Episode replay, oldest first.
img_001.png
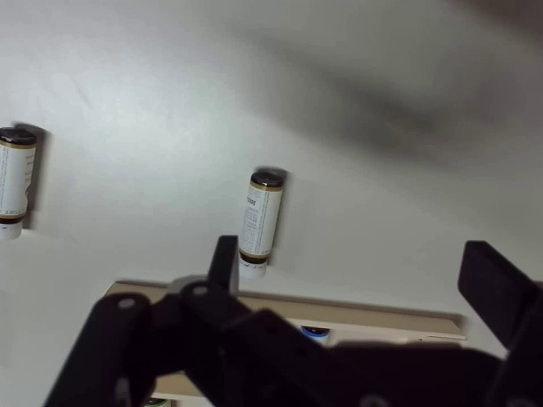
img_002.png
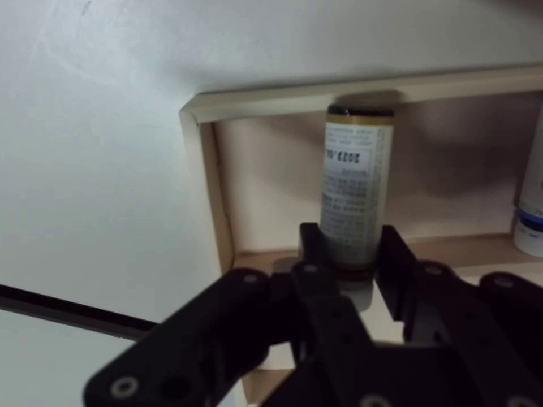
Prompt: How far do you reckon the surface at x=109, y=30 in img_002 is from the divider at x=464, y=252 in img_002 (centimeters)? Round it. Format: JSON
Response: {"answer_cm": 19}

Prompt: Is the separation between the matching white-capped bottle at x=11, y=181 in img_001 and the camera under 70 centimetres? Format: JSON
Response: {"answer": true}

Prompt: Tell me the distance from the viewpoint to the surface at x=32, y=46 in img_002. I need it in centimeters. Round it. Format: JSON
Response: {"answer_cm": 18}

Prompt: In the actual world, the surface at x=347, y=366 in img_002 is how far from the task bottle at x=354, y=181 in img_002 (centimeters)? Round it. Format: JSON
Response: {"answer_cm": 8}

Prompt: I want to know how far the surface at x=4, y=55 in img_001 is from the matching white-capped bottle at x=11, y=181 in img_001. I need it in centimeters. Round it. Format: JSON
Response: {"answer_cm": 8}

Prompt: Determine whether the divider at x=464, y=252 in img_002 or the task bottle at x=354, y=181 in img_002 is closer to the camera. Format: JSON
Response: {"answer": "task bottle"}

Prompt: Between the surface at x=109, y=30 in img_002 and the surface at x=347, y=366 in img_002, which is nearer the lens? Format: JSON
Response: {"answer": "surface at x=347, y=366 in img_002"}

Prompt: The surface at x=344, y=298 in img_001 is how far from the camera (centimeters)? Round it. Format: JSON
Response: {"answer_cm": 34}

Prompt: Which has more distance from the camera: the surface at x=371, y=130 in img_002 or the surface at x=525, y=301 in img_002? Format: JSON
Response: {"answer": "surface at x=371, y=130 in img_002"}

